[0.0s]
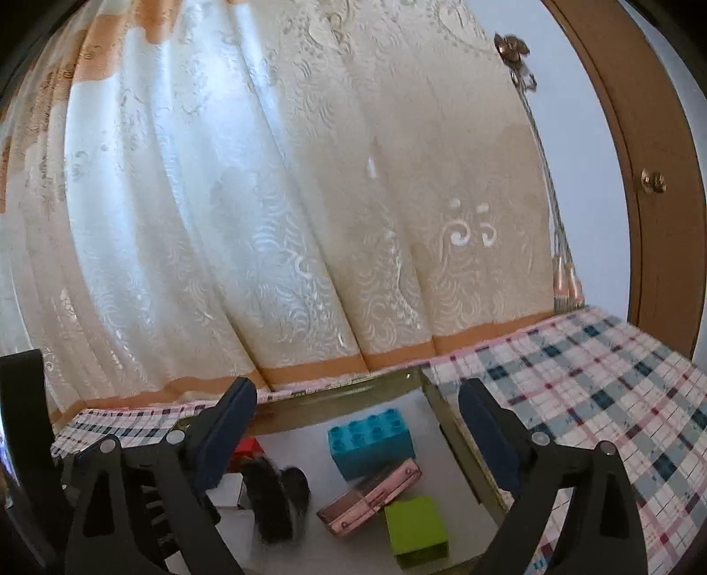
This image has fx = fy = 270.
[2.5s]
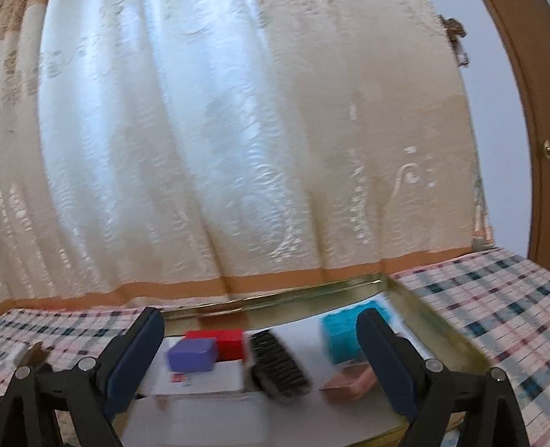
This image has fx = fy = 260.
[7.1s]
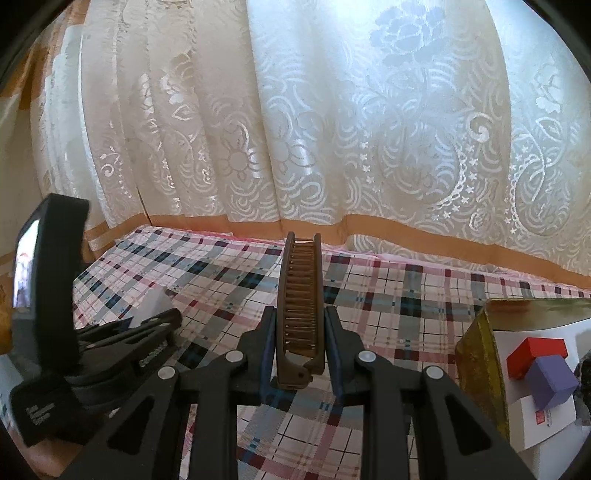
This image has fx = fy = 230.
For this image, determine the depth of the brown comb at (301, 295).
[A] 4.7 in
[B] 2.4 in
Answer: [A]
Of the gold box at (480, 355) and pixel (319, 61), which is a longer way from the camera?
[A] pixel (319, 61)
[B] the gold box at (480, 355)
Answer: [A]
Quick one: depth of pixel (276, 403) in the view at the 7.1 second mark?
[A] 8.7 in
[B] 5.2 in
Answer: [B]
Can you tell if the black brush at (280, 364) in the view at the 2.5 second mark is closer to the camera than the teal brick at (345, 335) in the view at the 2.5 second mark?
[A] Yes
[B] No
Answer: [A]
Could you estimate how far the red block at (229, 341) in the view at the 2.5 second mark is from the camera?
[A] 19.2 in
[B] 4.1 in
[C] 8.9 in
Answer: [C]
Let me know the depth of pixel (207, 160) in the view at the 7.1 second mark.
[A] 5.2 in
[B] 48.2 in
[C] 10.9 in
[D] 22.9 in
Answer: [C]
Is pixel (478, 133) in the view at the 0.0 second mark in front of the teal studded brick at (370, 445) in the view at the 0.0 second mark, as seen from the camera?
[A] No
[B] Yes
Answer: [A]
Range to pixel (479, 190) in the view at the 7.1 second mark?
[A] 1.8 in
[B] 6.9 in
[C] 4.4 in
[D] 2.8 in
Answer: [B]
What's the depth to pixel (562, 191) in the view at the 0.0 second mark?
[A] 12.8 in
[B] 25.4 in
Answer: [A]
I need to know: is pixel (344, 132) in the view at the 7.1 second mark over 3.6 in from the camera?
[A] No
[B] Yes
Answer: [B]
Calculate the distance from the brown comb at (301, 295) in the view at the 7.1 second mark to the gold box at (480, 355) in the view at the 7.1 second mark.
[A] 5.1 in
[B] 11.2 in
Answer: [A]
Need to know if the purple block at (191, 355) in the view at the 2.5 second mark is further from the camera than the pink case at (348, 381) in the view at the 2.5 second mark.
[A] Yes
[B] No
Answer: [A]
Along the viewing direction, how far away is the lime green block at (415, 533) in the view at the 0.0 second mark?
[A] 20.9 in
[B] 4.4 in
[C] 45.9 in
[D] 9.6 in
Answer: [B]
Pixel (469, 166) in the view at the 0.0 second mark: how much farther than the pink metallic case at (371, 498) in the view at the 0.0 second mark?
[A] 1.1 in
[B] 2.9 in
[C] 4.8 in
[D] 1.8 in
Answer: [C]
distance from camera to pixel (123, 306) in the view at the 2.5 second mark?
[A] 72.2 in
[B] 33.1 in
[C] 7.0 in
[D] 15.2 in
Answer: [D]
